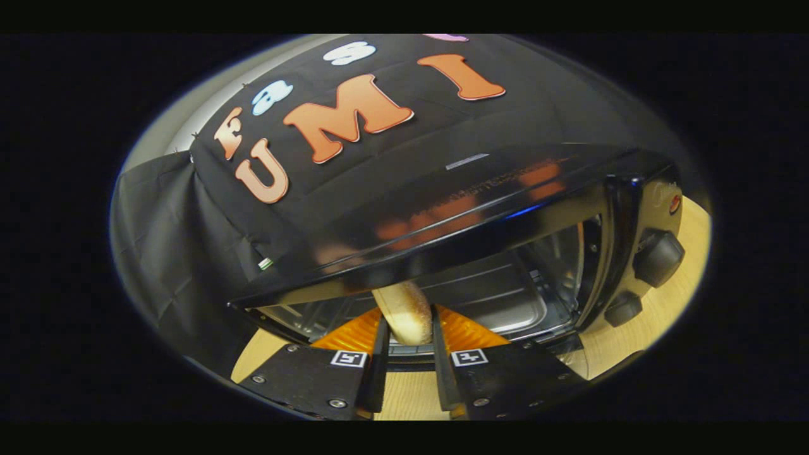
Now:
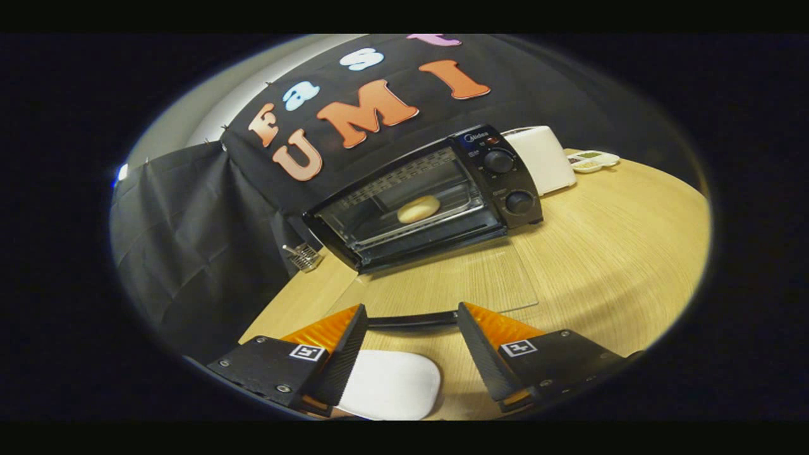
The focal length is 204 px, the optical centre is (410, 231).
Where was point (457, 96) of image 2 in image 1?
[465, 96]
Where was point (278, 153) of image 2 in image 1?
[240, 169]
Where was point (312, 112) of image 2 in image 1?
[279, 116]
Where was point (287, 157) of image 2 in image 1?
[250, 174]
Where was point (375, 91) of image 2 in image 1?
[359, 89]
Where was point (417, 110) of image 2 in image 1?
[411, 112]
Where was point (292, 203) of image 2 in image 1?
[260, 229]
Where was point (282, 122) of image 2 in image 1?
[246, 129]
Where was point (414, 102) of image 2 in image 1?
[409, 102]
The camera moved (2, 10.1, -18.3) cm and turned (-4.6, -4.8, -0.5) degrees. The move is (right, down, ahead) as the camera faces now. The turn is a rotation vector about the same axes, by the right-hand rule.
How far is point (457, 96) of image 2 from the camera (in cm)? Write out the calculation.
Match in image 1: (465, 96)
Lens distortion: too large to triangulate
Estimated depth ≈ 55.1 cm
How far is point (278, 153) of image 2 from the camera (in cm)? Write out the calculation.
Match in image 1: (240, 169)
Lens distortion: too large to triangulate
Estimated depth ≈ 79.3 cm
